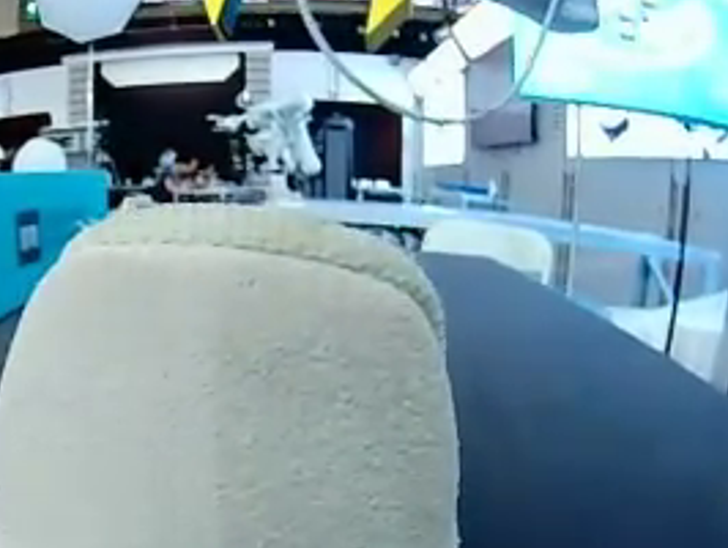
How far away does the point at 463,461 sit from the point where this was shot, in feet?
about 0.9 feet

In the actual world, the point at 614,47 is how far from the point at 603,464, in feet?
about 5.3 feet

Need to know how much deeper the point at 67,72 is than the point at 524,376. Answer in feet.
about 19.3 feet

